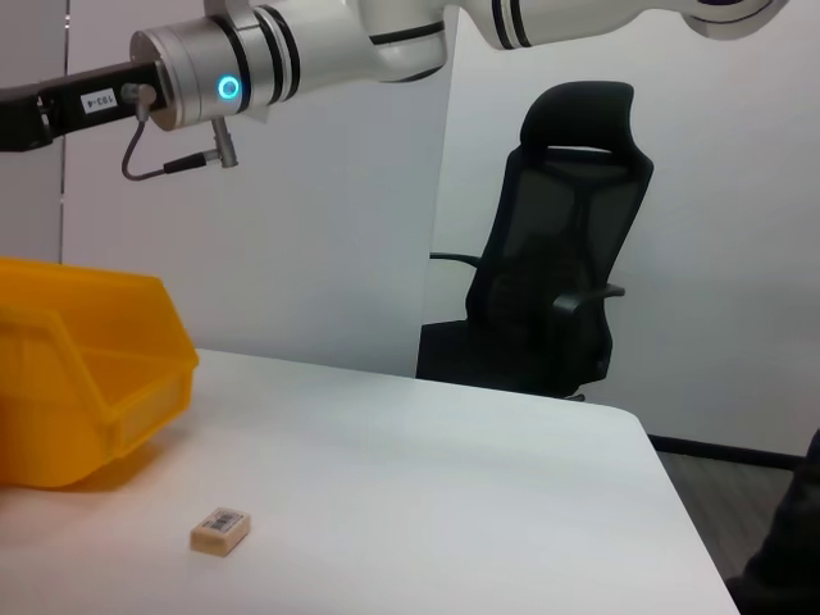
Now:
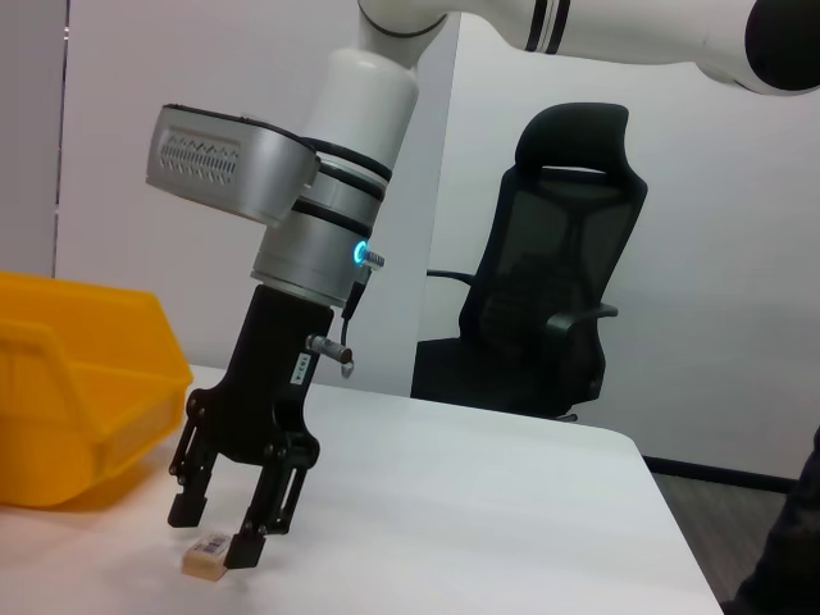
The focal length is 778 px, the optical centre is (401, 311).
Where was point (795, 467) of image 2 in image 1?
[801, 444]
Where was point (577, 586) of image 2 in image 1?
[577, 558]
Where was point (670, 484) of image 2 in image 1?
[679, 464]
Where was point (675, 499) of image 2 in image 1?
[684, 478]
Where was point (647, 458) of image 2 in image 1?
[653, 436]
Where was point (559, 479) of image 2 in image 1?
[561, 456]
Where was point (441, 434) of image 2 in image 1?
[444, 414]
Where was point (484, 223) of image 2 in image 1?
[490, 205]
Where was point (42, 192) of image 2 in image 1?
[47, 180]
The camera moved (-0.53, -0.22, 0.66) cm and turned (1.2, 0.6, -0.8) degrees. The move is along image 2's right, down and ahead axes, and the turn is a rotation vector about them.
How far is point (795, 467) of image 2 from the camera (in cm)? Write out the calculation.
Same point in image 1: (801, 444)
Lens distortion: small
Without the rotation = (801, 444) rotated by (-1.2, -0.6, 0.8) degrees = (790, 466)
Parallax in x = 790 - 795 = -5 px, too small to triangulate
Estimated depth ≈ 273.9 cm
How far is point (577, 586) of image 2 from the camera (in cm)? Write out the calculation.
Same point in image 1: (577, 558)
Lens distortion: small
Without the rotation = (577, 558) rotated by (-1.2, -0.6, 0.8) degrees = (566, 578)
Parallax in x = 566 - 577 = -11 px
Pixels from centre = 566 - 401 = 165 px
Depth = (focal length × move right - pixels from centre × move ahead) / parallax = (778 × (-0.53) - 165 × 0.66) / (-11) = (-412.34 - 108.9) / (-11) = -521.24 / (-11) = 47.4 cm
